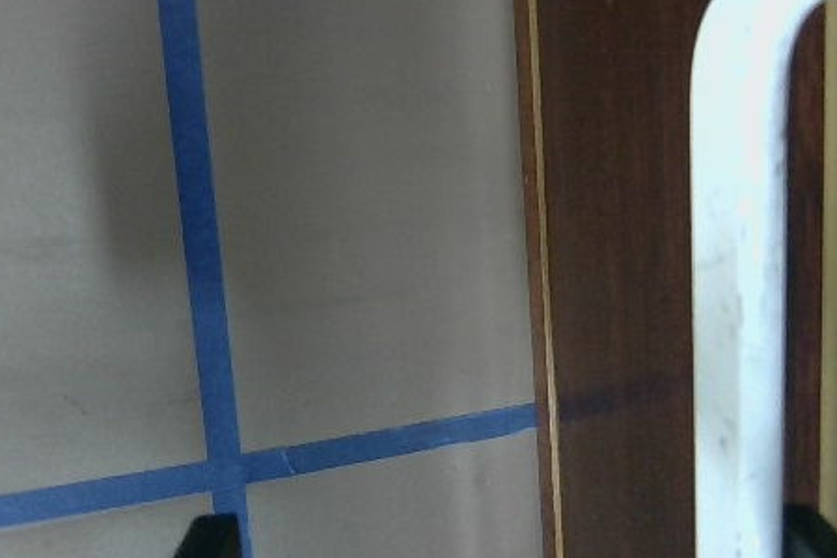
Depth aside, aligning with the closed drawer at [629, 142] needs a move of 4 cm right and 7 cm up.
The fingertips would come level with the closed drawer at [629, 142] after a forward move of 7 cm.
